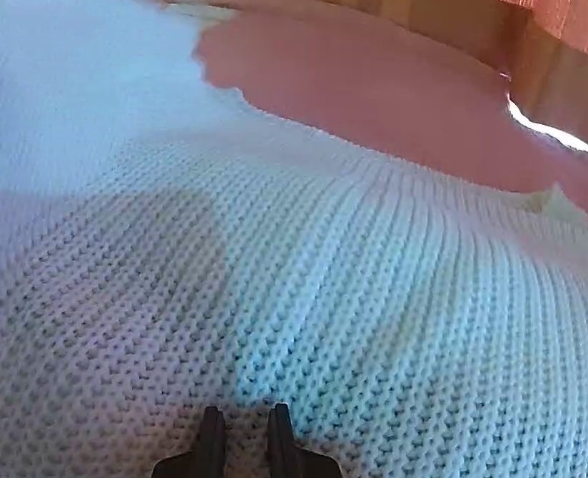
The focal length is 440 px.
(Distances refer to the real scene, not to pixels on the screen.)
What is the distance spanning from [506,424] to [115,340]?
0.120 meters

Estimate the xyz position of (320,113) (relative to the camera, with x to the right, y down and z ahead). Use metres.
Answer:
(0.018, -0.081, 0.274)

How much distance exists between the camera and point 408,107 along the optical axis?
0.951 feet

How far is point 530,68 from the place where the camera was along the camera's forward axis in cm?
28.9

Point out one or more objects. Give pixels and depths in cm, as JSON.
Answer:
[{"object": "pink blanket", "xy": [375, 78], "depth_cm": 31.4}, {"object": "small white knitted sweater", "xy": [318, 292], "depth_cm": 14.0}]

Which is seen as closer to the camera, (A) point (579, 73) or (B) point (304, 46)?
(A) point (579, 73)

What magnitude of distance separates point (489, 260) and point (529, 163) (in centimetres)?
15.4

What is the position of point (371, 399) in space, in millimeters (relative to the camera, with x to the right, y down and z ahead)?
(23, 45, 117)

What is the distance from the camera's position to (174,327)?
0.413ft

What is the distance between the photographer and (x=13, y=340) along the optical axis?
0.362 feet

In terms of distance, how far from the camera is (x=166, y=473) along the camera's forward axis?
0.080 metres

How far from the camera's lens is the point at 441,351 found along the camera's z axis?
12.7cm

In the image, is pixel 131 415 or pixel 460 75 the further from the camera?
pixel 460 75

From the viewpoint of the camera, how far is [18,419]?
0.318 ft

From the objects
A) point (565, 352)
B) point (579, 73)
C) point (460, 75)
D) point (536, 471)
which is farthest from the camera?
point (460, 75)

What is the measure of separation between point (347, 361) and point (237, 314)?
36 millimetres

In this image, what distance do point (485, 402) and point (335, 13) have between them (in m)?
0.367

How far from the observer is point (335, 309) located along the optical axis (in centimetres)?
13.7
